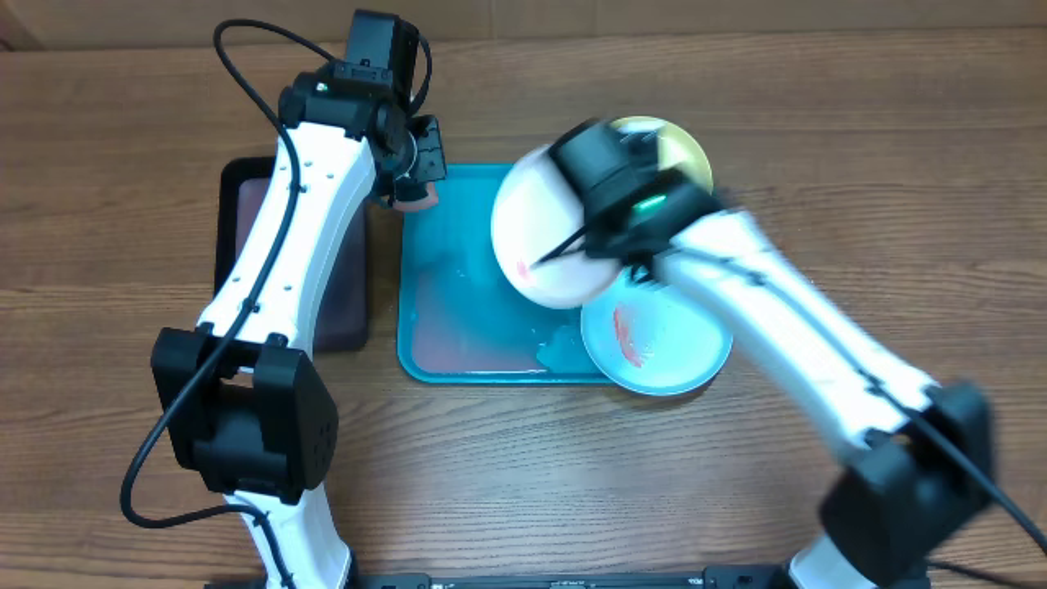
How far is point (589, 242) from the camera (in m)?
0.723
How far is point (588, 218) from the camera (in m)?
0.720
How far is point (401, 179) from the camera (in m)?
0.727
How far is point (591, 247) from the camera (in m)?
0.724
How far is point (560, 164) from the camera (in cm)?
61.8
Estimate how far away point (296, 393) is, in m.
0.449
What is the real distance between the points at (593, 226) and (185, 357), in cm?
39.6
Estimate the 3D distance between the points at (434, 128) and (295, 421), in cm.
37.4
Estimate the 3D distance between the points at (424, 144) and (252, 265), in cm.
29.5
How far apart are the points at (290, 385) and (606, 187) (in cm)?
28.5
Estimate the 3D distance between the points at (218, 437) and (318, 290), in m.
0.116
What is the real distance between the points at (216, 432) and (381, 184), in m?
0.327
